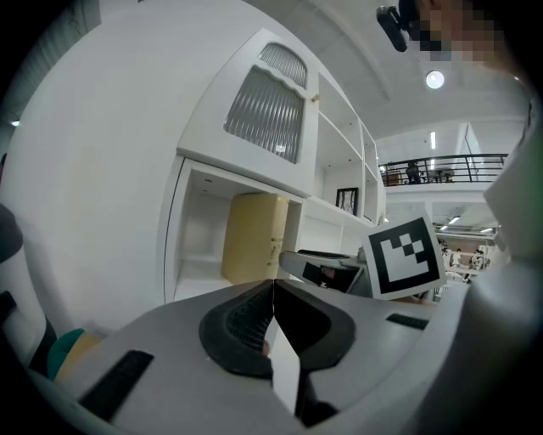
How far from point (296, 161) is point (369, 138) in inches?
33.15

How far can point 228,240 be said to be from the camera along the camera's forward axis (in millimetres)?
310

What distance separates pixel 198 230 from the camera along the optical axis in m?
0.381

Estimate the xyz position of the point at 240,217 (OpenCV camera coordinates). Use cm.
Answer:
(-7.4, -0.1, 29.1)

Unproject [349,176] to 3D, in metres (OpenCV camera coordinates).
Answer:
(0.405, -0.218, 0.603)

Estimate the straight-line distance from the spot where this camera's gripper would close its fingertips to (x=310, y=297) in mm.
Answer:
40

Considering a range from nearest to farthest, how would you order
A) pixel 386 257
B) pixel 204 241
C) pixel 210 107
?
pixel 386 257 < pixel 210 107 < pixel 204 241

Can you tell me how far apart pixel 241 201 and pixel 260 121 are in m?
0.186

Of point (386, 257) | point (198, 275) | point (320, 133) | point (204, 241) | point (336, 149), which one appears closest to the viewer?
point (386, 257)

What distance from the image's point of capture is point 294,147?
0.929 ft

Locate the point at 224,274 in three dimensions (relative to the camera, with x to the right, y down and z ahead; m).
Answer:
(-0.126, 0.151, 0.308)

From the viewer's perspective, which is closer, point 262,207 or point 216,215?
point 262,207

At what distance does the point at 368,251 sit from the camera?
0.309ft

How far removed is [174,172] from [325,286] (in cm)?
26.4

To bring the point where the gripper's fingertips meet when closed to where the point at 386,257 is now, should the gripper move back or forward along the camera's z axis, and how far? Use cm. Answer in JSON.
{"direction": "back", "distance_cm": 2.7}

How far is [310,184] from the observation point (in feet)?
1.001

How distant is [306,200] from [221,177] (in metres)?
0.214

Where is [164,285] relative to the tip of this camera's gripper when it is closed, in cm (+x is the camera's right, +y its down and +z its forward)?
(-18.4, 5.7, 4.7)

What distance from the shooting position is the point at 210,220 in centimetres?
40.2

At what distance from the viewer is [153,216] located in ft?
0.914

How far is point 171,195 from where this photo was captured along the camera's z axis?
166 mm

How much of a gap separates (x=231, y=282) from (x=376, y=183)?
98.1cm

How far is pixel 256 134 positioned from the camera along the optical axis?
0.229 m

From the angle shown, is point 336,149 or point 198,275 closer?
point 198,275

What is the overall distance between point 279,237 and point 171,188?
0.665 ft

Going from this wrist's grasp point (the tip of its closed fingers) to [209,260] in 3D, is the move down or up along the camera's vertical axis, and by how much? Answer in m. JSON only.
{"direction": "down", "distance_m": 0.093}

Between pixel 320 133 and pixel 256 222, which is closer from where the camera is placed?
pixel 256 222
